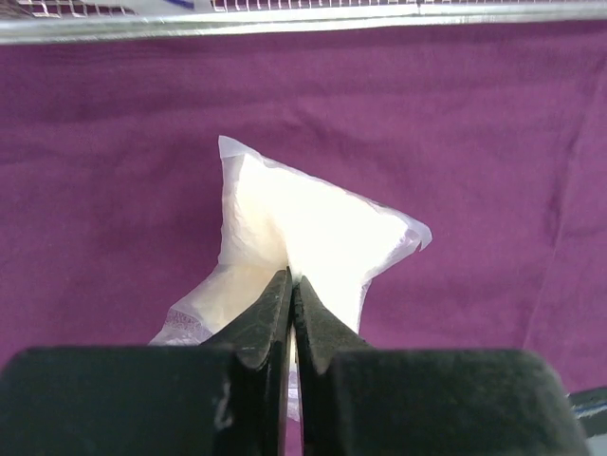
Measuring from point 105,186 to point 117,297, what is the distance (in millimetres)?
69

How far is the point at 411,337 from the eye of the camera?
290mm

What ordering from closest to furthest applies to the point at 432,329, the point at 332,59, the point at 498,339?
the point at 332,59 → the point at 432,329 → the point at 498,339

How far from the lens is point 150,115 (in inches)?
7.19

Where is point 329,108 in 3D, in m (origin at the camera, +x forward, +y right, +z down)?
(0.201, 0.018, -0.066)

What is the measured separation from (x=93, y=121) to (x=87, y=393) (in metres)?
0.18

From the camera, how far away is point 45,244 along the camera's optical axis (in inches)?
7.78

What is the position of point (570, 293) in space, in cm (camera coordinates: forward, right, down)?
(31.2, 23.3, 5.3)

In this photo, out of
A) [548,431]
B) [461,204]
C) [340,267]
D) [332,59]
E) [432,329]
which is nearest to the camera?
[548,431]

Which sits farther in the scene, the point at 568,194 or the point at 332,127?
the point at 568,194

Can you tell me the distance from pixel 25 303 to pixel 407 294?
24.3 cm

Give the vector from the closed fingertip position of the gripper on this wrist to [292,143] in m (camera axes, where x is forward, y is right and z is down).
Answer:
(0.056, 0.000, -0.066)

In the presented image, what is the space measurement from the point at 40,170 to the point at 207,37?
105 mm

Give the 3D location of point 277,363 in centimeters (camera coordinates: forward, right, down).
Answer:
(7.0, -0.4, 2.5)

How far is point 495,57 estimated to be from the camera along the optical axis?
21.1 cm

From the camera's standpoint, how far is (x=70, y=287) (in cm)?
21.0

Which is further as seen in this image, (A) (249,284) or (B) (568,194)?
(B) (568,194)

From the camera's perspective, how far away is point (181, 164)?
196 millimetres

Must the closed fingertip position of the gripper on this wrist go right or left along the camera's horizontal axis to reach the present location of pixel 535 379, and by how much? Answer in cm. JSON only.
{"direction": "right", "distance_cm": 2.2}

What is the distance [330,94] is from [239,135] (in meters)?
0.05

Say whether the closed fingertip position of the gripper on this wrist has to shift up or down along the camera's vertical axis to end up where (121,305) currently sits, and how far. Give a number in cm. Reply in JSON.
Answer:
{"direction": "down", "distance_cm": 2.6}

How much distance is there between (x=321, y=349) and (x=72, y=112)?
171 mm

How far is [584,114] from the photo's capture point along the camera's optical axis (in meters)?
0.24

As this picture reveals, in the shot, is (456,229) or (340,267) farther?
(456,229)

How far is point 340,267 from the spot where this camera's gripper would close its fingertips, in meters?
0.02

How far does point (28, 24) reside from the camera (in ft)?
0.52

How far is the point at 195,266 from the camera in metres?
0.22
